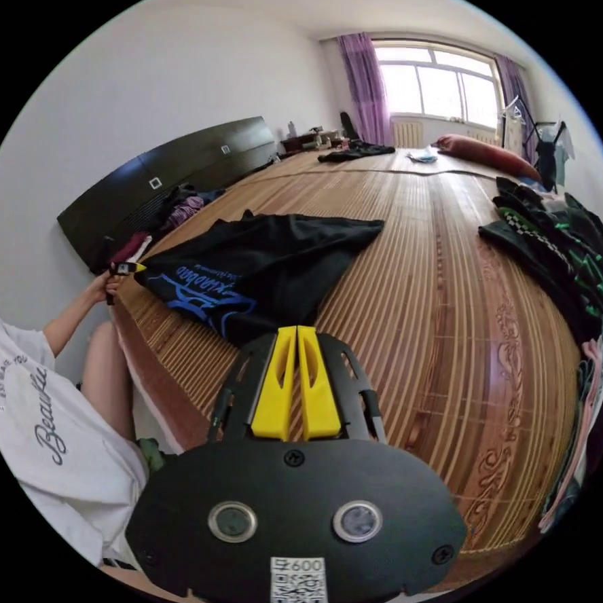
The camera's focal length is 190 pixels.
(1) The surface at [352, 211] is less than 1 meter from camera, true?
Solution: Yep
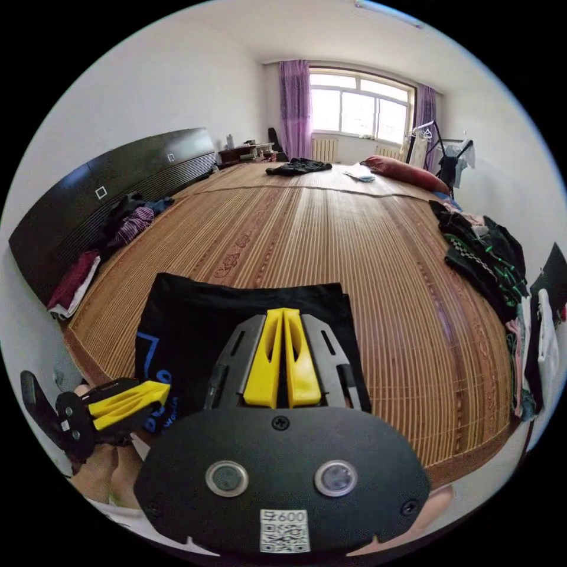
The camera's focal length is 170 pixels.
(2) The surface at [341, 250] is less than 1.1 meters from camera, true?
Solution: Yep
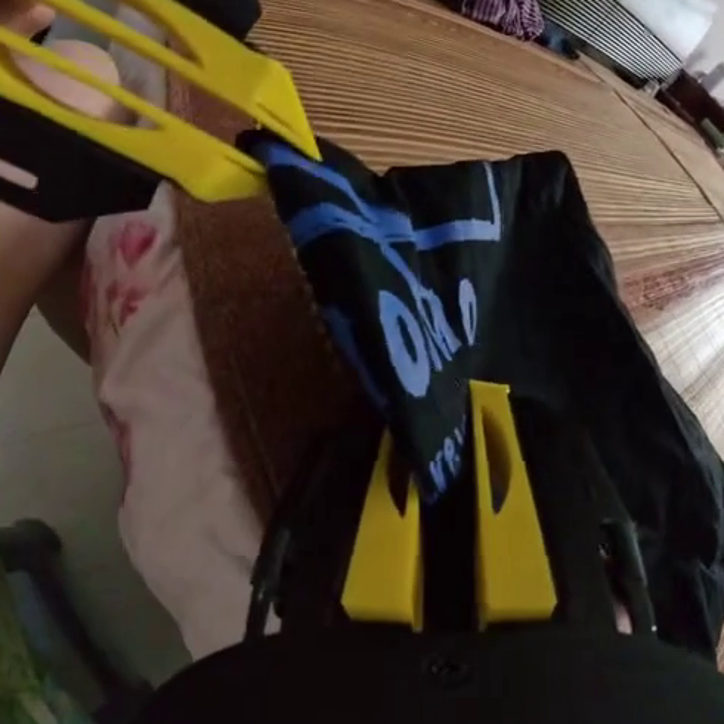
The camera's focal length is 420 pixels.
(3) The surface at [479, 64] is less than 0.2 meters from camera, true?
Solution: Nope
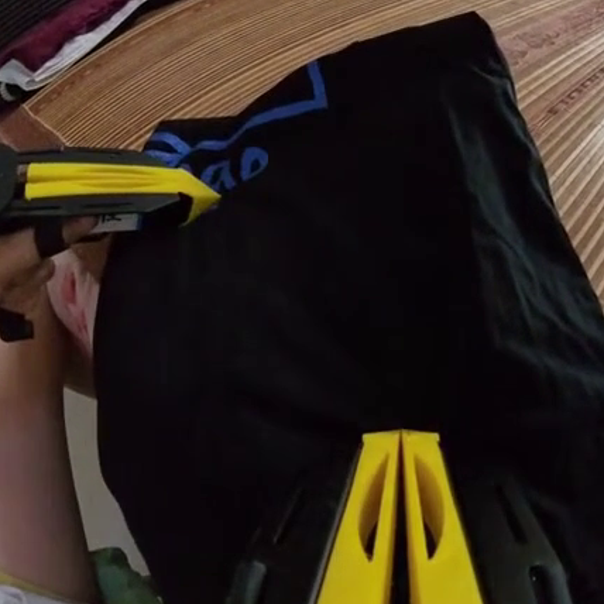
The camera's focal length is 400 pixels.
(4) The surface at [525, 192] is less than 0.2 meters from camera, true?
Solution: Nope
